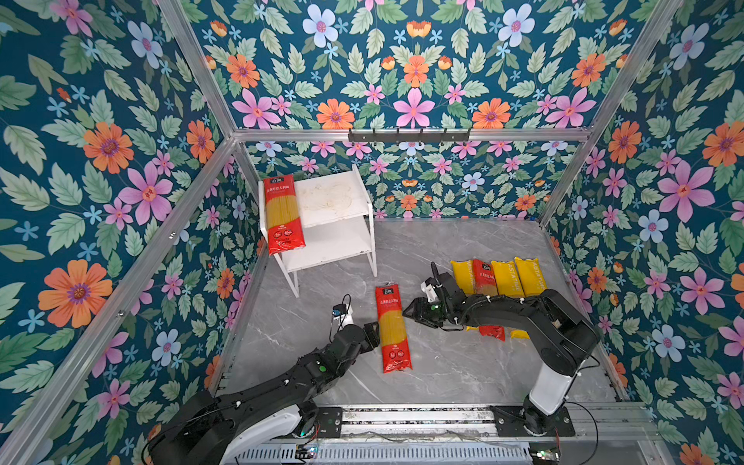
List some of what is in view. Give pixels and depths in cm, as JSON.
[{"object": "red spaghetti bag right of pair", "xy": [284, 227], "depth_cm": 72.1}, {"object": "aluminium front rail", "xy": [478, 422], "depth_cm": 76.4}]
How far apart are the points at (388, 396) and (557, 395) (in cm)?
43.6
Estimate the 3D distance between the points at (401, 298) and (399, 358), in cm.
21.7
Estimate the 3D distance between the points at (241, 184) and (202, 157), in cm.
21.6
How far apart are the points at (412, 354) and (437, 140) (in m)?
0.70
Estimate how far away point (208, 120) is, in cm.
85.8
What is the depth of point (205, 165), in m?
0.84
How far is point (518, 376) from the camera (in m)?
0.83
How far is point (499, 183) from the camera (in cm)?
113.0
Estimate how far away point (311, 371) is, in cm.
61.2
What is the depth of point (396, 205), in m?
1.21
